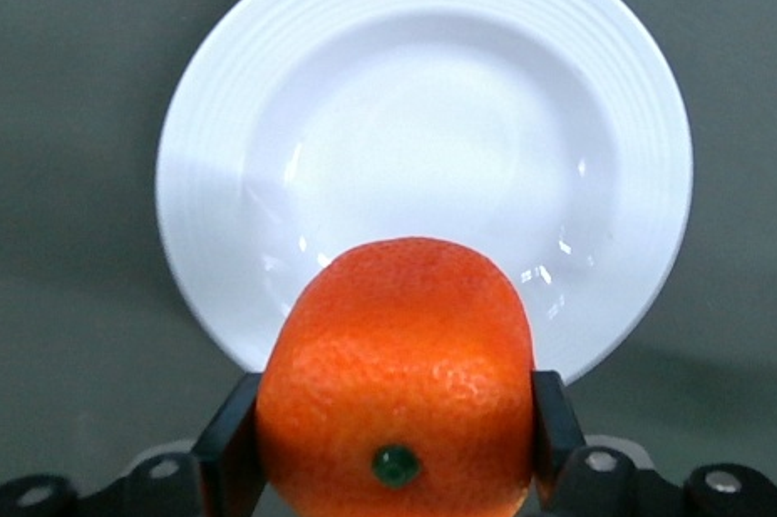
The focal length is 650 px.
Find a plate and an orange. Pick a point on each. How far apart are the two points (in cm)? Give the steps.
Plate: pixel (426, 81), depth ≈ 26.8 cm
Orange: pixel (396, 394), depth ≈ 12.4 cm
Gap in the image plane ≈ 8.3 cm
Depth gap = 26.8 - 12.4 = 14.4 cm
Distance = √(gap in the image plane² + depth gap²) = √(8.3² + 14.4²) = 16.6 cm
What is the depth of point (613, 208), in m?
0.282
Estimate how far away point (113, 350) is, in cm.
31.4
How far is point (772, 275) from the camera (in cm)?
33.5
